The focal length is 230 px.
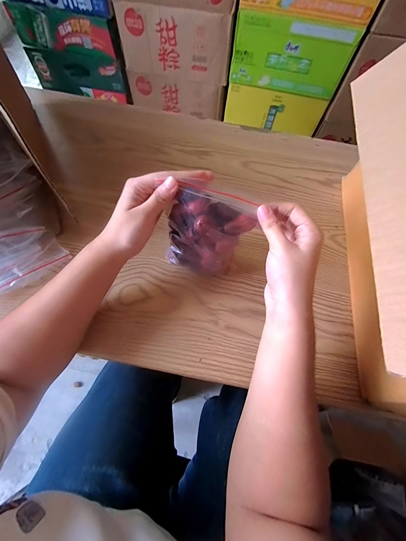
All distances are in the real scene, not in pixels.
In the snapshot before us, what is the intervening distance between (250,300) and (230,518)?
10.11 inches

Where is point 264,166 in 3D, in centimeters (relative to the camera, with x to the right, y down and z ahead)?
(14.1, -23.7, 53.2)

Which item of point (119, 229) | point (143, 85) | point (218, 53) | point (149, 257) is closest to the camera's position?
point (119, 229)

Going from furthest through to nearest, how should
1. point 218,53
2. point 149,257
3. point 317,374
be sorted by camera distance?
point 218,53, point 149,257, point 317,374

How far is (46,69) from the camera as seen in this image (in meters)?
1.05

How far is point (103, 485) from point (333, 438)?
63.3 centimetres

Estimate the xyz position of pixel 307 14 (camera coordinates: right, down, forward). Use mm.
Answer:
(328, -806, 737)

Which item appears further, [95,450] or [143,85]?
[143,85]

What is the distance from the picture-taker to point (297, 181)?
515 millimetres

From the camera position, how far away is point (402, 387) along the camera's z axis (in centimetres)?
27.1

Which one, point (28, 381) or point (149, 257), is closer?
point (28, 381)

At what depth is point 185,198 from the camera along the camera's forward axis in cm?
26.9

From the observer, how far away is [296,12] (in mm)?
737

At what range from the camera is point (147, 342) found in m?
0.35

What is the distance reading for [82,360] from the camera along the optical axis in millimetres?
1017

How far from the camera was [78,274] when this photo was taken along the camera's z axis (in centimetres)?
27.9

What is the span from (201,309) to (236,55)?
98.7 centimetres

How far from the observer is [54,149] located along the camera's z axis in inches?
20.56

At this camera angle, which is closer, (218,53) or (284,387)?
(284,387)

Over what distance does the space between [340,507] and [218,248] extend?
33.75 inches

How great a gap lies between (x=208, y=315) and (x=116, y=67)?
1179mm

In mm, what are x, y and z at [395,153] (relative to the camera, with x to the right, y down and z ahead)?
(213, -129, 259)

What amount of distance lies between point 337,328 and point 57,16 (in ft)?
4.58
